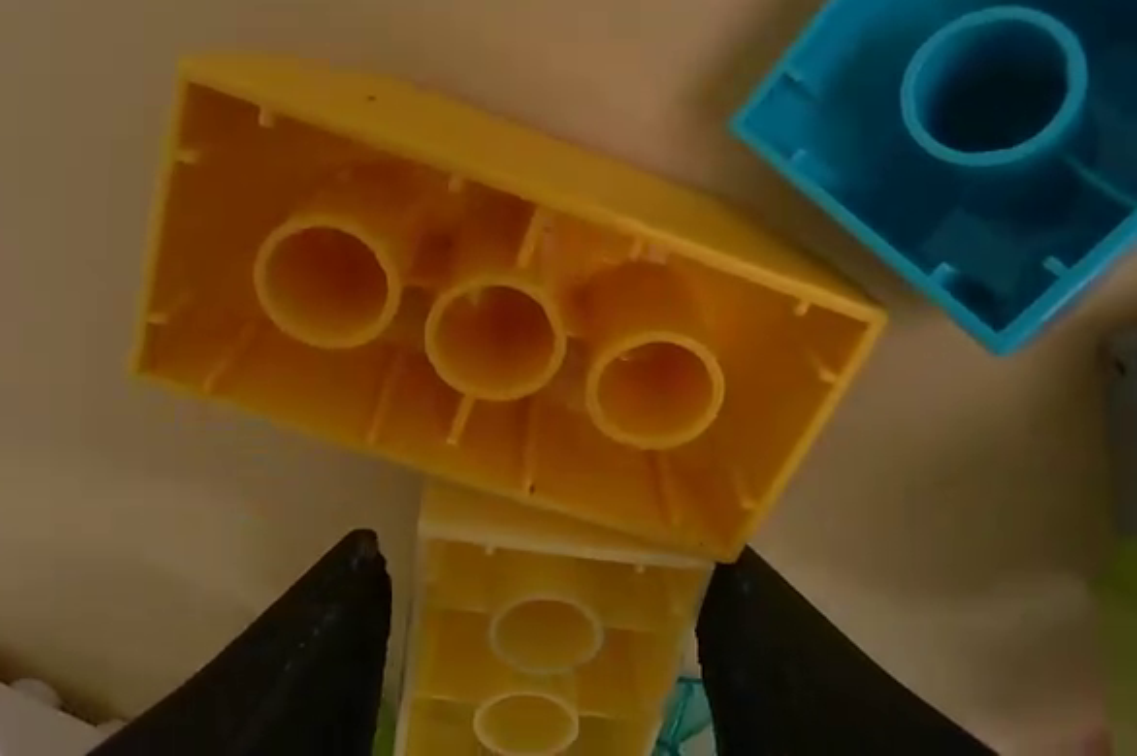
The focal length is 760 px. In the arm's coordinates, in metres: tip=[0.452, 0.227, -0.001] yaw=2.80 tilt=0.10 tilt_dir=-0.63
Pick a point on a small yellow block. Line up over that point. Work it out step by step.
Small yellow block: at (453, 679)
Spot straight below the gripper: (536, 572)
Gap right in the image ~ -0.009 m
Gap up in the image ~ -0.007 m
Image right, in the arm's axes = (cos(yaw), sin(yaw)) = (cos(2.80), sin(2.80)) = (-0.942, 0.335)
Image up, in the arm's axes = (-sin(yaw), cos(yaw)) = (-0.335, -0.942)
Move = gap right * image right + gap up * image up = -0.009 * (-0.942, 0.335) + (-0.007) * (-0.335, -0.942) = (0.011, 0.004) m
New position = tip + move = (0.452, 0.227) + (0.011, 0.004) = (0.463, 0.231) m
Distance to move = sqrt(0.011**2 + 0.004**2) = 0.012 m
Lined up before moving (within 0.02 m)? 0.012 < 0.02, so yes
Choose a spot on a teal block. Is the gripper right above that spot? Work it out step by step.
Teal block: at (866, 59)
Spot straight below the gripper: (536, 572)
Gap right in the image ~ 0.031 m
Gap up in the image ~ 0.061 m
Image right, in the arm's axes = (cos(yaw), sin(yaw)) = (cos(2.80), sin(2.80)) = (-0.942, 0.335)
Image up, in the arm's axes = (-sin(yaw), cos(yaw)) = (-0.335, -0.942)
Move = gap right * image right + gap up * image up = 0.031 * (-0.942, 0.335) + 0.061 * (-0.335, -0.942) = (-0.050, -0.047) m
New position = tip + move = (0.452, 0.227) + (-0.050, -0.047) = (0.402, 0.180) m
Distance to move = sqrt((-0.050)**2 + (-0.047)**2) = 0.069 m
Lined up (within 0.02 m)? 0.069 >= 0.02, so no
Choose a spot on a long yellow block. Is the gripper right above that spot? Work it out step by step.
Long yellow block: at (480, 152)
Spot straight below the gripper: (536, 572)
Gap right in the image ~ -0.005 m
Gap up in the image ~ 0.055 m
Image right, in the arm's axes = (cos(yaw), sin(yaw)) = (cos(2.80), sin(2.80)) = (-0.942, 0.335)
Image up, in the arm's axes = (-sin(yaw), cos(yaw)) = (-0.335, -0.942)
Move = gap right * image right + gap up * image up = -0.005 * (-0.942, 0.335) + 0.055 * (-0.335, -0.942) = (-0.014, -0.053) m
New position = tip + move = (0.452, 0.227) + (-0.014, -0.053) = (0.438, 0.174) m
Distance to move = sqrt((-0.014)**2 + (-0.053)**2) = 0.055 m
Lined up (within 0.02 m)? 0.055 >= 0.02, so no
